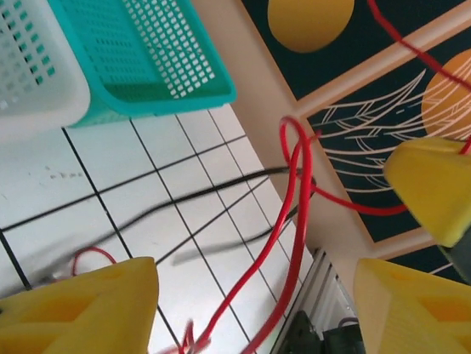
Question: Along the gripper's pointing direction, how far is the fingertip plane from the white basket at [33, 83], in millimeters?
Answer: Approximately 203 mm.

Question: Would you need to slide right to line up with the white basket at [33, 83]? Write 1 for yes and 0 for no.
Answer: 0

